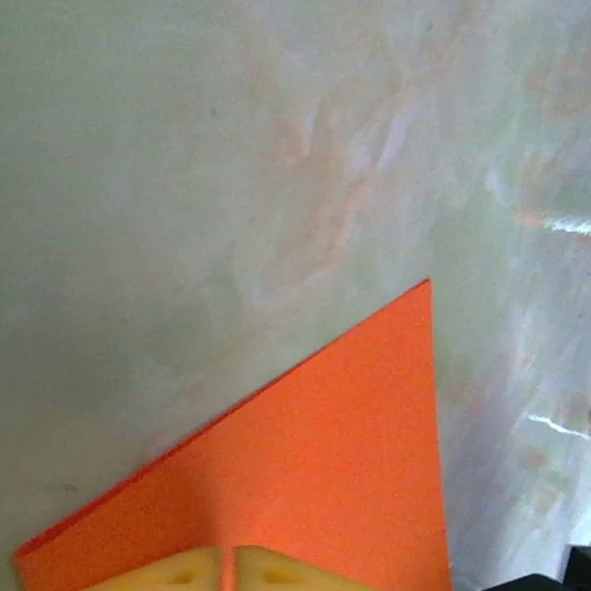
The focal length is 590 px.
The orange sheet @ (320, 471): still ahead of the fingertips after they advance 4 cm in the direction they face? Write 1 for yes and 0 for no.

0

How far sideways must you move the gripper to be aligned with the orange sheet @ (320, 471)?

The lateral move that lines the hand up with the orange sheet @ (320, 471) is 2 cm to the right.

